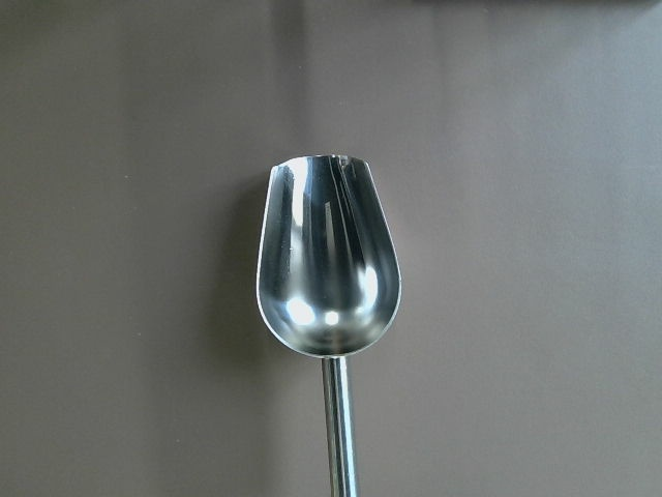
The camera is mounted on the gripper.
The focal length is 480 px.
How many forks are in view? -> There are no forks in view.
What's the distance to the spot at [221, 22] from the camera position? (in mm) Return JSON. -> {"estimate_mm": 362}
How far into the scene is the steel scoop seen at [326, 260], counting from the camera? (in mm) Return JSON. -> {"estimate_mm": 326}
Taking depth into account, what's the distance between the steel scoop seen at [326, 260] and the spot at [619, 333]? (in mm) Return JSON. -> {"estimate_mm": 233}
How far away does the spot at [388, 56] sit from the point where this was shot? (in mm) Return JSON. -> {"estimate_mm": 363}
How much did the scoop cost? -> Can't tell from the photo
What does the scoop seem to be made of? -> Shiny metal
